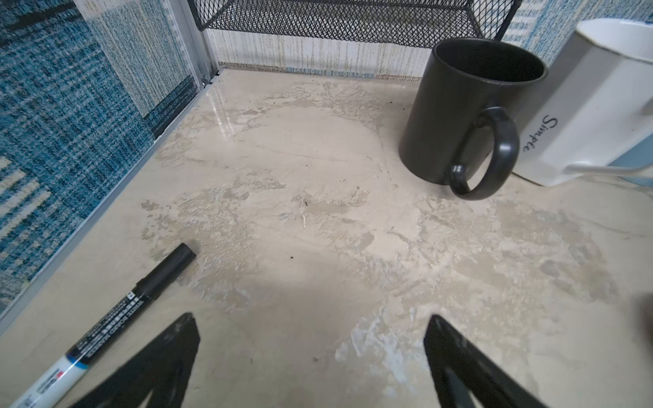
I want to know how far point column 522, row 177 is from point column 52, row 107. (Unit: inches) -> About 18.7 in apart.
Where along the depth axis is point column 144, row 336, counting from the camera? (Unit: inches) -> The depth is 5.9 in.
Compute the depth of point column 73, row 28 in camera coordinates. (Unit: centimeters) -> Somewhere near 23.3 cm.
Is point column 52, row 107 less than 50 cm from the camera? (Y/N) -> Y
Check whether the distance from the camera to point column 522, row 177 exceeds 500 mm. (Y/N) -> N
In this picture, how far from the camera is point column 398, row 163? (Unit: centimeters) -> Its depth is about 24.8 cm.
